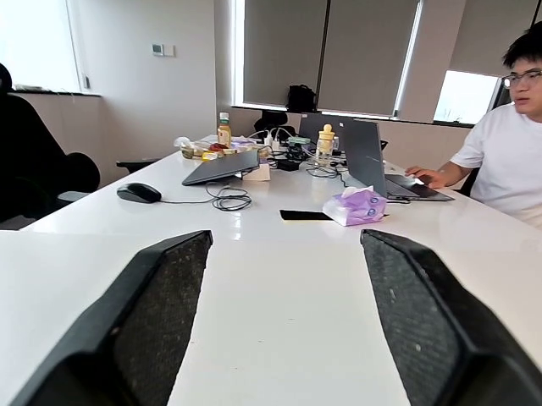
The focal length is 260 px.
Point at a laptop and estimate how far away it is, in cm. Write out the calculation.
Pixel: (226, 167)
Endpoints: (188, 176), (259, 158)
Span in pixels = √((259 - 188)² + (176 - 158)²) = 73 px
Actual span ≈ 23.4 cm
Distance from the camera = focal length · actual span / span in pixels = 260 · 23.4 / 73 = 83.3 cm
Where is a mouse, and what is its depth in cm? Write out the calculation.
Pixel: (134, 192)
Endpoints: (118, 189), (161, 196)
Span in pixels = √((161 - 118)² + (196 - 189)²) = 44 px
Actual span ≈ 9.9 cm
Distance from the camera = focal length · actual span / span in pixels = 260 · 9.9 / 44 = 58.5 cm
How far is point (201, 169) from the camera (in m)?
0.870
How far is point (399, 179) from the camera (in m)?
1.023
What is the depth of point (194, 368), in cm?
24.4
